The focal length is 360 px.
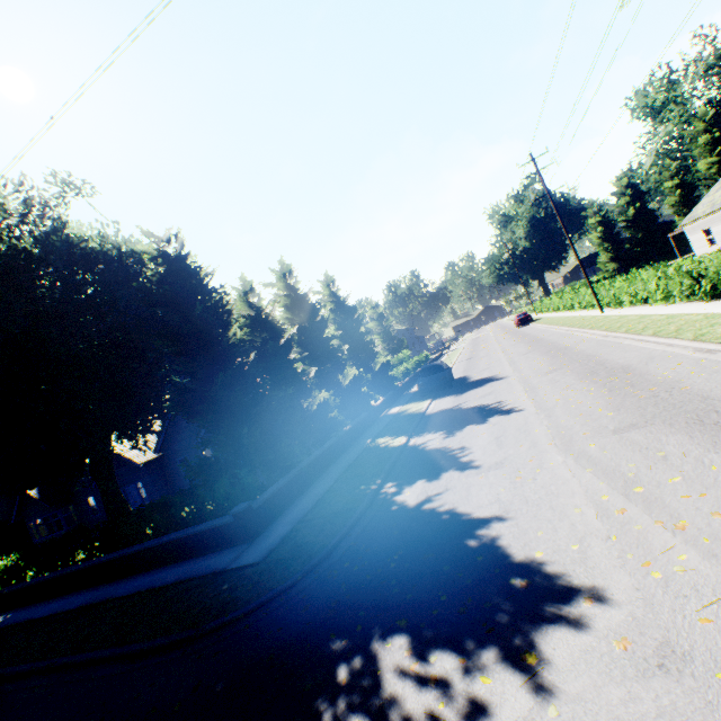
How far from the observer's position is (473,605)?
4219mm

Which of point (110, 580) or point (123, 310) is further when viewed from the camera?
point (123, 310)

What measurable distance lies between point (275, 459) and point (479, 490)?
7363mm

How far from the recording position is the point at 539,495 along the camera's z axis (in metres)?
5.95

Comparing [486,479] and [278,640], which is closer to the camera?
[278,640]

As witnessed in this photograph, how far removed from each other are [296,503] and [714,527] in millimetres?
9693

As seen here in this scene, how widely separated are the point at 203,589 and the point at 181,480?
1824 cm

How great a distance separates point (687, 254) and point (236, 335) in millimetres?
58730

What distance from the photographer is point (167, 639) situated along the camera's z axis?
633 centimetres

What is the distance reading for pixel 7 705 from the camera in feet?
22.0

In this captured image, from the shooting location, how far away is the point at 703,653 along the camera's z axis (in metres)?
2.77

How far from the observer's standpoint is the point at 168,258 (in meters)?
12.9

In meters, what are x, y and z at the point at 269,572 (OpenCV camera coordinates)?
(-1.81, 4.23, 7.18)

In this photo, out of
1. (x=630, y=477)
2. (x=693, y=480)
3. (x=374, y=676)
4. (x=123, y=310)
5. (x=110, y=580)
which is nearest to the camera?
(x=374, y=676)

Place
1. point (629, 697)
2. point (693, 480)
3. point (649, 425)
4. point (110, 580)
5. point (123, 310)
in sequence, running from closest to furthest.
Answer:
point (629, 697) < point (693, 480) < point (649, 425) < point (110, 580) < point (123, 310)

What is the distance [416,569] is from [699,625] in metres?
3.23

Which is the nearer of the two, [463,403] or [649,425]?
[649,425]

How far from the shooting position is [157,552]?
10914 millimetres

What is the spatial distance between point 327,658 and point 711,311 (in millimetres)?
15862

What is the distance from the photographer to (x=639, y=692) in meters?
2.71

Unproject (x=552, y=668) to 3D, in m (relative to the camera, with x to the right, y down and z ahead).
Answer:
(1.67, 2.69, 3.14)

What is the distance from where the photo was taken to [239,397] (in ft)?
40.4

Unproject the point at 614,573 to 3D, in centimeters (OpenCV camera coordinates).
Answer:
(269, 226, 382)
